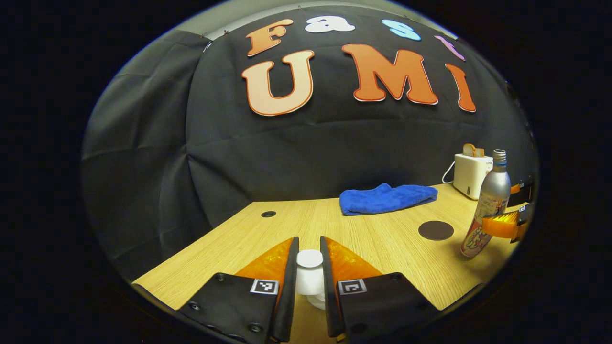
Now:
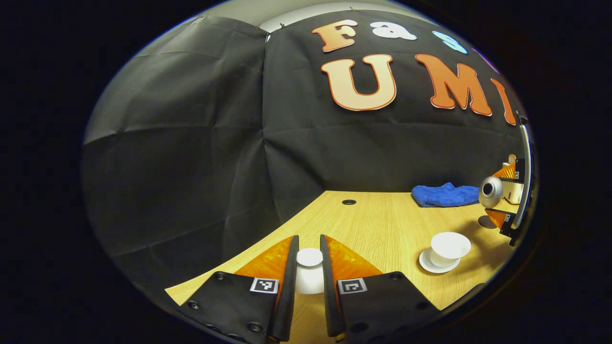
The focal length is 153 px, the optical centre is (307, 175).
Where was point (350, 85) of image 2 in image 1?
[266, 89]
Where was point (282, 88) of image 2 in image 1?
[205, 99]
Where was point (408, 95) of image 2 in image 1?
[328, 91]
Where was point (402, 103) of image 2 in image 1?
[321, 101]
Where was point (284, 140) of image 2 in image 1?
[205, 153]
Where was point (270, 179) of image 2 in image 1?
[198, 194]
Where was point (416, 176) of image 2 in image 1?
[344, 180]
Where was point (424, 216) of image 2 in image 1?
[345, 227]
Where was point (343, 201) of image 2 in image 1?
[263, 214]
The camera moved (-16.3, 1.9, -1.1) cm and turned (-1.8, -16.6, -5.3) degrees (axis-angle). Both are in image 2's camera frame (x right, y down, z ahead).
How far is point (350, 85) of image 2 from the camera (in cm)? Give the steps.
Match in image 1: (266, 89)
Lens distortion: too large to triangulate
Depth by eye ≈ 54.3 cm
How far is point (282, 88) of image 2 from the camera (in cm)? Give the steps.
Match in image 1: (205, 99)
Lens distortion: too large to triangulate
Depth by eye ≈ 65.1 cm
